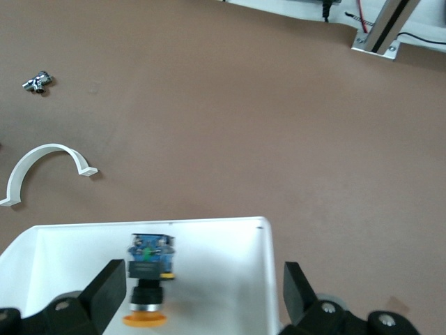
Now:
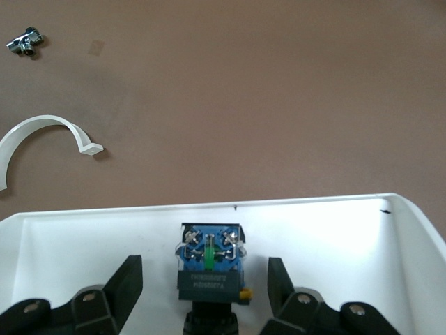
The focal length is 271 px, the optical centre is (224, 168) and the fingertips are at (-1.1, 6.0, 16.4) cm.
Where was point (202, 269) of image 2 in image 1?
[142, 260]
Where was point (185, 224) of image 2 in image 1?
[135, 234]
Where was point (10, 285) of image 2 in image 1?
[29, 276]
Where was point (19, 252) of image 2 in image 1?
[35, 252]
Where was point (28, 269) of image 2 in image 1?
[41, 264]
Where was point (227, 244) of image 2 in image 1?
[157, 246]
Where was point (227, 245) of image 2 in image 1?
[157, 246]
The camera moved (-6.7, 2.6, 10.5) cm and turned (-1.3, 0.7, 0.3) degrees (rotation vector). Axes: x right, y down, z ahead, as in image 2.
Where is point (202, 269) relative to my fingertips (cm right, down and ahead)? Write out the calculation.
Match in image 1: (142, 260)
Lens distortion: small
Without the rotation = (142, 260) rotated by (1.3, -0.7, -0.3) degrees = (139, 254)
Parallax in x = 139 - 202 = -63 px
Pixels from centre = 139 - 224 = -85 px
Depth = (focal length · move right - pixels from centre · move ahead) / parallax = (271 · (-6.7) - (-85) · 10.5) / (-63) = (-1815.7 - (-892.5)) / (-63) = -923.2 / (-63) = 14.7 cm
Right of the camera = (x - centre x) · depth / focal length = (202 - 224) · 14.7 / 271 = -1.2 cm
Down from the camera = (y - centre y) · depth / focal length = (269 - 168) · 14.7 / 271 = 5.5 cm
From the fingertips = (right, down, depth) - fingertips = (-1.2, 5.5, 14.7) - (-1.1, 6.0, 16.4) = (-0.1, -0.5, -1.7) cm
Is that point where the fingertips would close? yes
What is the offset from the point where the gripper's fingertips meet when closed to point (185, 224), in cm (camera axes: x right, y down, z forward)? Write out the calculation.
Match in image 1: (135, 234)
Lens distortion: small
Without the rotation = (135, 234) rotated by (1.3, -0.7, -0.3) degrees = (132, 228)
Parallax in x = 132 - 185 = -53 px
Pixels from centre = 132 - 224 = -92 px
Depth = (focal length · move right - pixels from centre · move ahead) / parallax = (271 · (-6.7) - (-92) · 10.5) / (-53) = (-1815.7 - (-966)) / (-53) = -849.7 / (-53) = 16.0 cm
Right of the camera = (x - centre x) · depth / focal length = (185 - 224) · 16.0 / 271 = -2.3 cm
Down from the camera = (y - centre y) · depth / focal length = (224 - 168) · 16.0 / 271 = 3.3 cm
From the fingertips = (right, down, depth) - fingertips = (-2.3, 3.3, 16.0) - (-1.1, 6.0, 16.4) = (-1.2, -2.7, -0.4) cm
Is that point where the fingertips would close? no
